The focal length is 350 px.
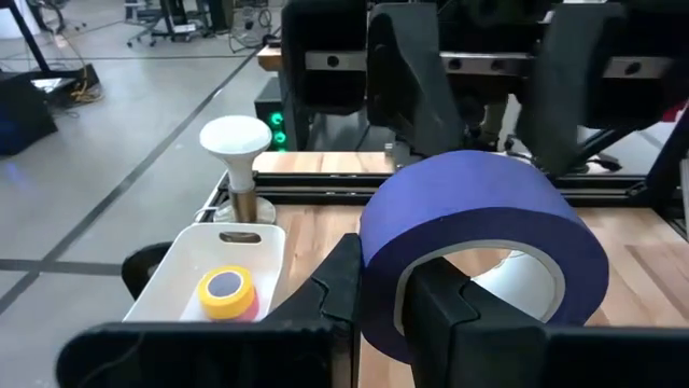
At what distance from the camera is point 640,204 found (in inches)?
23.52

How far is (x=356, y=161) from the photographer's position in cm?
74.4

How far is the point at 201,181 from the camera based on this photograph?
237.9cm

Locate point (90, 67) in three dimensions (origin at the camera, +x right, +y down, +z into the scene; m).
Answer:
(-3.040, -1.544, 4.090)

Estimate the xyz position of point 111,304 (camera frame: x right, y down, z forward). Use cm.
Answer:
(-106.5, 48.3, 155.9)

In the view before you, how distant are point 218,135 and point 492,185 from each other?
0.449 m

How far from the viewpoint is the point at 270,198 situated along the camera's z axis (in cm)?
63.4

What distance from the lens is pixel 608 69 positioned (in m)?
0.161

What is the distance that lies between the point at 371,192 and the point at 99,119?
12.209 feet

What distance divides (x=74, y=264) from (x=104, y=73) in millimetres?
3652

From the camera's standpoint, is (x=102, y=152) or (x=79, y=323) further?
(x=102, y=152)

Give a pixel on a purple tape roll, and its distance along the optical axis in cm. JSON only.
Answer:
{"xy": [473, 243], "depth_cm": 8.5}

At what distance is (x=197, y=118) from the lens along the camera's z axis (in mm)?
3284

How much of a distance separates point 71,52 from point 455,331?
6.167 meters

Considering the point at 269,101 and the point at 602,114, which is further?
the point at 269,101

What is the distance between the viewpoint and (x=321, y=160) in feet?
2.468

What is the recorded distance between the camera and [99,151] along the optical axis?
2.815m

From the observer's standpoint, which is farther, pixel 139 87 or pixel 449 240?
pixel 139 87

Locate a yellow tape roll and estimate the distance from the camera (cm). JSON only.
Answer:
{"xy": [225, 293], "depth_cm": 40.7}
